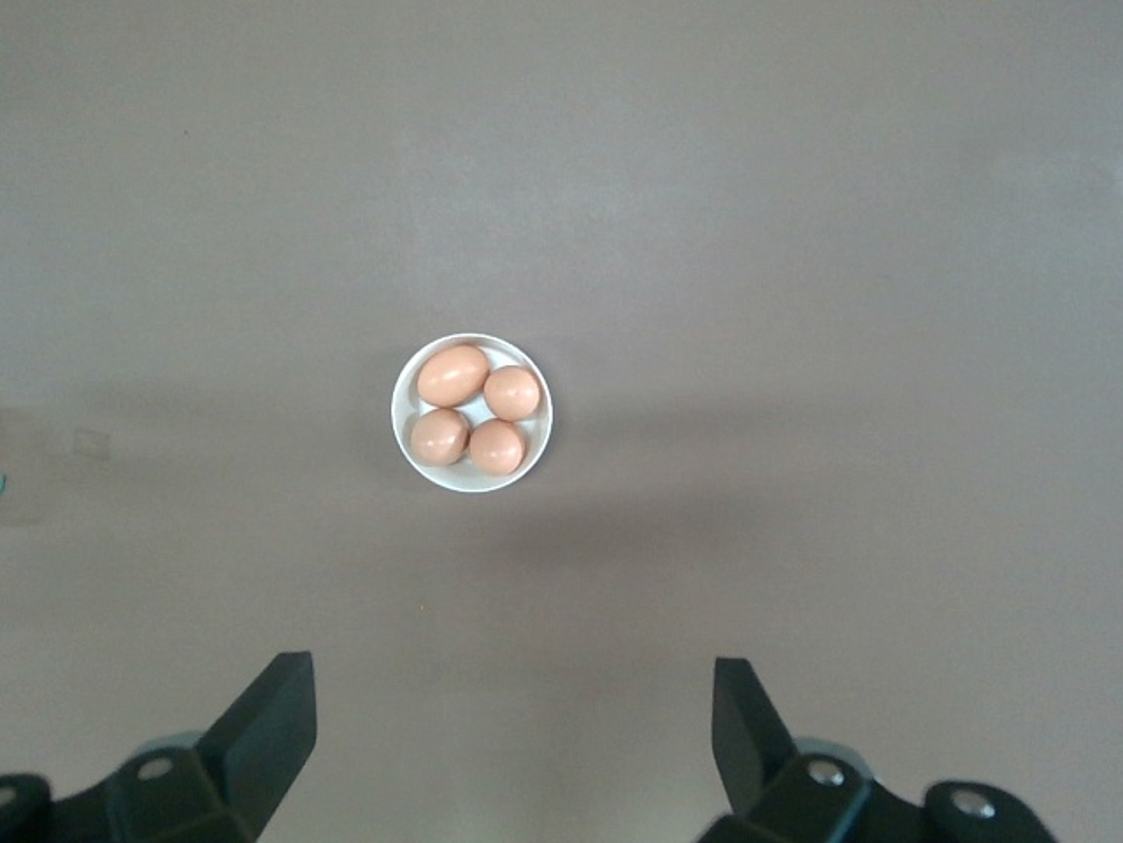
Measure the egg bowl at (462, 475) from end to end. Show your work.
Physical size ≈ 12.1 cm
Edge pixels: (392, 413), (551, 413)
Size in pixels = 551 - 392 = 159 px
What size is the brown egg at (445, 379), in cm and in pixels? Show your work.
Physical size ≈ 5.5 cm
Edge pixels: (420, 392), (486, 359)
Size in pixels = √((486 - 420)² + (392 - 359)²) = 74 px
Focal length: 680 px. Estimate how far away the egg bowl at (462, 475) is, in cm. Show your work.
Depth = focal length · physical size / size in pixels = 680 · 12.1 / 159 = 51.7 cm
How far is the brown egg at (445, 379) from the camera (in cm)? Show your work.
Depth = focal length · physical size / size in pixels = 680 · 5.5 / 74 = 50.5 cm
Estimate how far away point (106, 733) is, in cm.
60.2
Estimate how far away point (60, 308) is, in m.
0.537
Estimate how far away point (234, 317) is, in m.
0.538
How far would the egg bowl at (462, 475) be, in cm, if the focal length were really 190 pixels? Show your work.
Depth = focal length · physical size / size in pixels = 190 · 12.1 / 159 = 14.5 cm
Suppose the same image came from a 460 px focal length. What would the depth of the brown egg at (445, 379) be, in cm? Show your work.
Depth = focal length · physical size / size in pixels = 460 · 5.5 / 74 = 34.2 cm
